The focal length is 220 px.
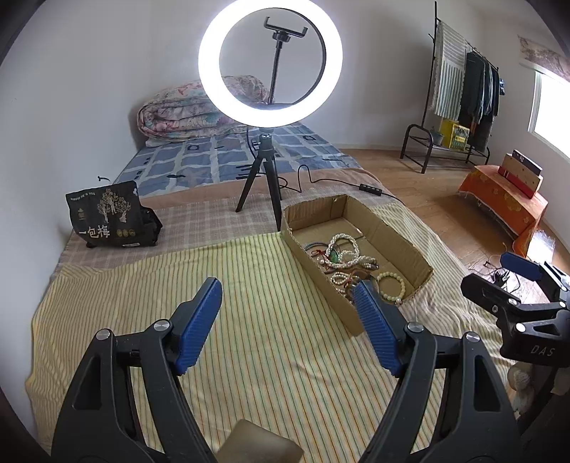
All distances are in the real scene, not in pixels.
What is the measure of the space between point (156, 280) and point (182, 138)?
36.80 inches

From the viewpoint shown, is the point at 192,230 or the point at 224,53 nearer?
the point at 192,230

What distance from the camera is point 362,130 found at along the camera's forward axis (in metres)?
1.84

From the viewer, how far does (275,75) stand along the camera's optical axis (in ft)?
1.02

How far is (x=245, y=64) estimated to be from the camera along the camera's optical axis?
4.117 feet

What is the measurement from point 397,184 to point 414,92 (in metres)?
1.19

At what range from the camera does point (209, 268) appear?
375mm

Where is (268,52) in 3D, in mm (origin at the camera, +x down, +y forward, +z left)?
(-1245, 1231, 128)

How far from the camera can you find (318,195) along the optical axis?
581 mm

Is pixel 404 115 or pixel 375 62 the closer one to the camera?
pixel 375 62

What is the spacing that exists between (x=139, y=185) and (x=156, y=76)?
3.498 ft

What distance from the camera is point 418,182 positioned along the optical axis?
1491 mm

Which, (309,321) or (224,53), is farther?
(224,53)

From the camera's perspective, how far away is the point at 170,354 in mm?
61

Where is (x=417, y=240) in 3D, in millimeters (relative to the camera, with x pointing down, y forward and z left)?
(36, 449, -308)

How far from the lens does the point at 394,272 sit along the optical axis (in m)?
0.37

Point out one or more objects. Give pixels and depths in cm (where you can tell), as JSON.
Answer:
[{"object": "black tripod", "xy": [272, 183], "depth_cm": 43.6}, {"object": "pale green bead bracelet", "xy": [392, 282]}, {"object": "shallow cardboard box", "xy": [396, 237], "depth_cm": 37.3}, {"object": "pearl necklace", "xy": [343, 249]}, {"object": "black printed bag", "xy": [107, 217], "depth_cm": 35.1}]

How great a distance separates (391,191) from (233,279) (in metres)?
1.29
